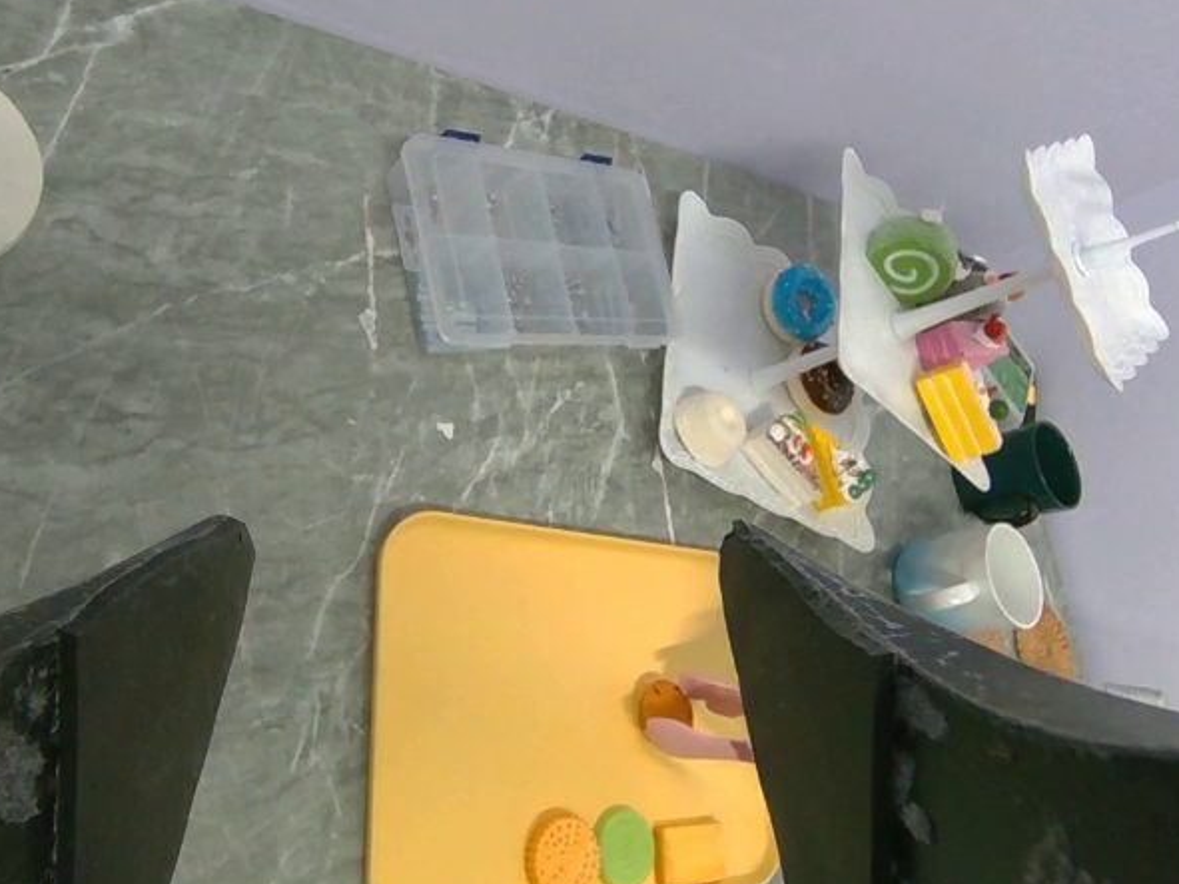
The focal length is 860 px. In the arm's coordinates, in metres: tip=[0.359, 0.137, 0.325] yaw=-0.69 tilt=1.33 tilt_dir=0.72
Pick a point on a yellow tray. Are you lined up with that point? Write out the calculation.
Yellow tray: pixel (531, 613)
Where the gripper would land if it went straight down: (128, 687)
Error right in the image ≈ 0.223 m
Error up in the image ≈ 0.060 m
Image right, in the arm's axes = (cos(yaw), sin(yaw)) = (cos(-0.69), sin(-0.69)) = (0.771, -0.637)
Image up, in the arm's axes = (-sin(yaw), cos(yaw)) = (0.637, 0.771)
Move = error right × image right + error up × image up = 0.223 × (0.771, -0.637) + 0.060 × (0.637, 0.771) = (0.210, -0.096) m
Target = tip + move = (0.359, 0.137) + (0.210, -0.096) = (0.569, 0.041) m
Length of the move = √(0.210² + (-0.096)²) = 0.231 m
Lined up (within 0.02 m)? 0.231 ≥ 0.02, so no
